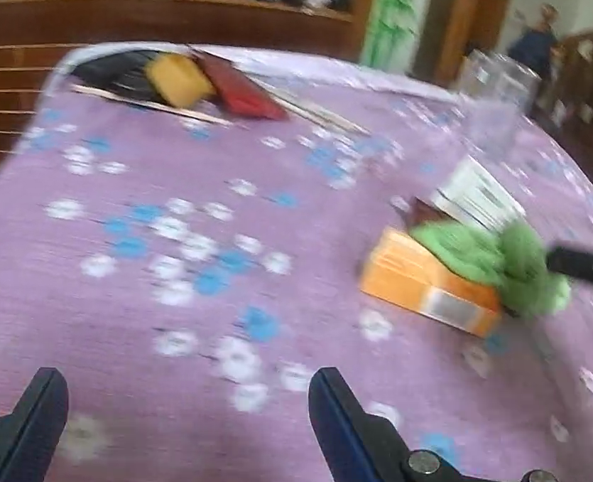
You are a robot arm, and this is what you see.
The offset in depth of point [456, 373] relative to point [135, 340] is 4 cm.
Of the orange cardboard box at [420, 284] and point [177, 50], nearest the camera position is the orange cardboard box at [420, 284].
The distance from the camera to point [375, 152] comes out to 49 cm.
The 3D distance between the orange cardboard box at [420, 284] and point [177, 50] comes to 45 cm.
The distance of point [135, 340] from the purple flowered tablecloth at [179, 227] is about 11 cm.
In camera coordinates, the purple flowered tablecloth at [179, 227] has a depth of 31 cm.
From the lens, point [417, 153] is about 53 cm away.
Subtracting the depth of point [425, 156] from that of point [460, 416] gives -29 cm.
